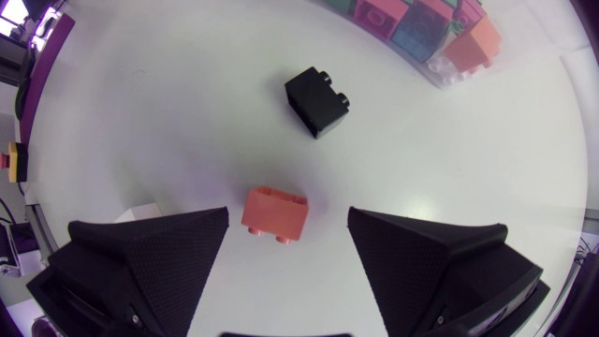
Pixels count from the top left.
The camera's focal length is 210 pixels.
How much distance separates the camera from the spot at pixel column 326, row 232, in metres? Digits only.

0.132

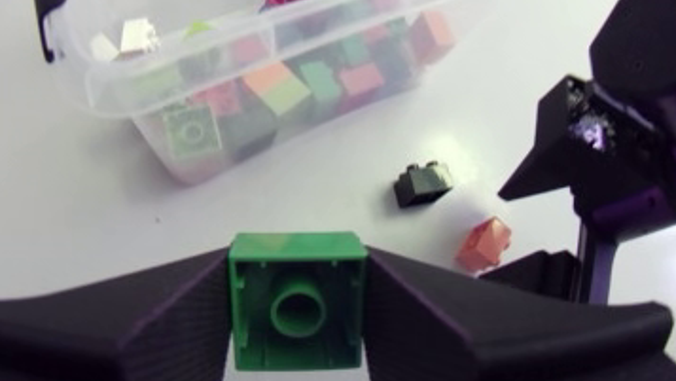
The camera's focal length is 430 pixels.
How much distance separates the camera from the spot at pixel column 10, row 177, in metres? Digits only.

0.256

